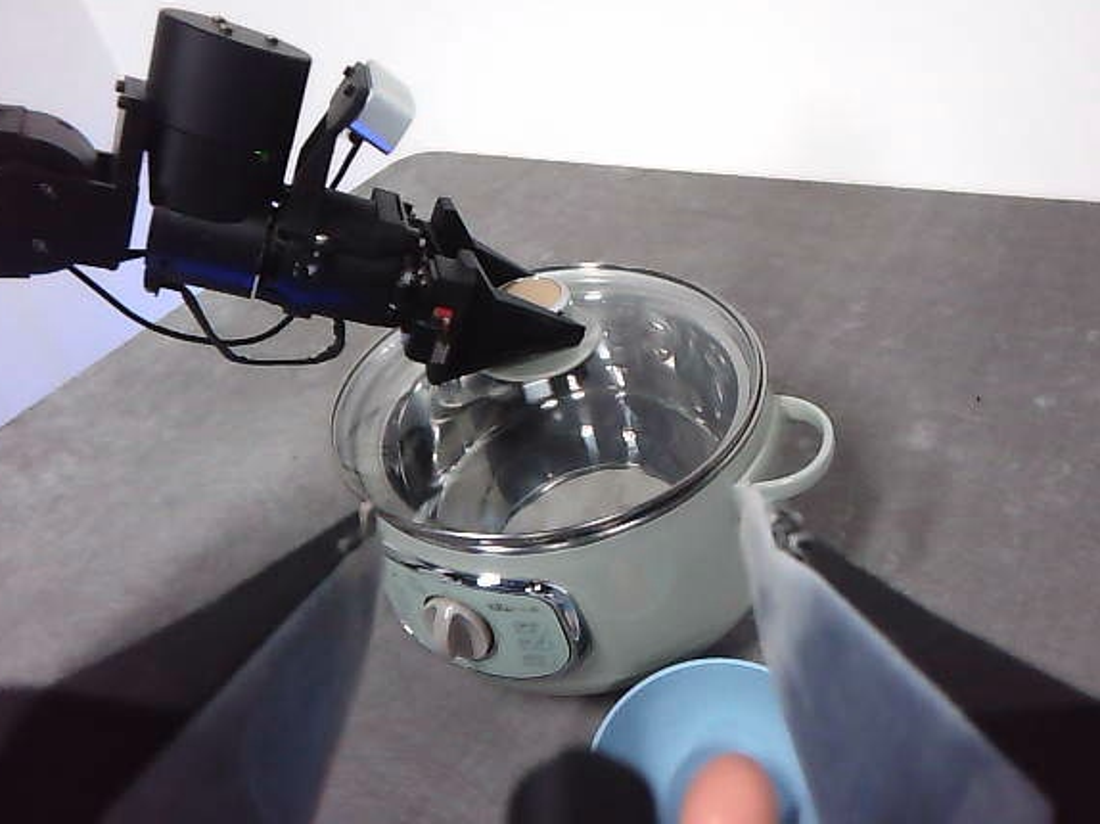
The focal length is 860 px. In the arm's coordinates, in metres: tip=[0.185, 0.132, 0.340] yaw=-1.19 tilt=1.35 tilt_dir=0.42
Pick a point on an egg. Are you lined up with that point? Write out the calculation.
Egg: at (731, 790)
Going straight down, the gripper lands: below the image
Error right in the image ≈ 0.029 m
Error up in the image ≈ 0.112 m
Image right, in the arm's axes = (cos(yaw), sin(yaw)) = (cos(-1.19), sin(-1.19)) = (0.372, -0.928)
Image up, in the arm's axes = (-sin(yaw), cos(yaw)) = (0.928, 0.372)
Move = error right × image right + error up × image up = 0.029 × (0.372, -0.928) + 0.112 × (0.928, 0.372) = (0.115, 0.015) m
Goal = tip + move = (0.185, 0.132) + (0.115, 0.015) = (0.300, 0.147) m
Distance to move = √(0.115² + 0.015²) = 0.116 m
Lined up (within 0.02 m)? 0.116 ≥ 0.02, so no
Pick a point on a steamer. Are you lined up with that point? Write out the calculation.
Steamer: at (593, 575)
Going straight down, the gripper lands: below the image
Error right in the image ≈ -0.020 m
Error up in the image ≈ 0.172 m
Image right, in the arm's axes = (cos(yaw), sin(yaw)) = (cos(-1.19), sin(-1.19)) = (0.372, -0.928)
Image up, in the arm's axes = (-sin(yaw), cos(yaw)) = (0.928, 0.372)
Move = error right × image right + error up × image up = -0.020 × (0.372, -0.928) + 0.172 × (0.928, 0.372) = (0.152, 0.083) m
Goal = tip + move = (0.185, 0.132) + (0.152, 0.083) = (0.337, 0.215) m
Distance to move = √(0.152² + 0.083²) = 0.173 m
Lined up (within 0.02 m)? 0.173 ≥ 0.02, so no
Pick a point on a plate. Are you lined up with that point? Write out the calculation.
Plate: at (660, 727)
Going straight down, the gripper lands: below the image
Error right in the image ≈ 0.001 m
Error up in the image ≈ 0.147 m
Image right, in the arm's axes = (cos(yaw), sin(yaw)) = (cos(-1.19), sin(-1.19)) = (0.372, -0.928)
Image up, in the arm's axes = (-sin(yaw), cos(yaw)) = (0.928, 0.372)
Move = error right × image right + error up × image up = 0.001 × (0.372, -0.928) + 0.147 × (0.928, 0.372) = (0.137, 0.054) m
Goal = tip + move = (0.185, 0.132) + (0.137, 0.054) = (0.322, 0.186) m
Distance to move = √(0.137² + 0.054²) = 0.147 m
Lined up (within 0.02 m)? 0.147 ≥ 0.02, so no
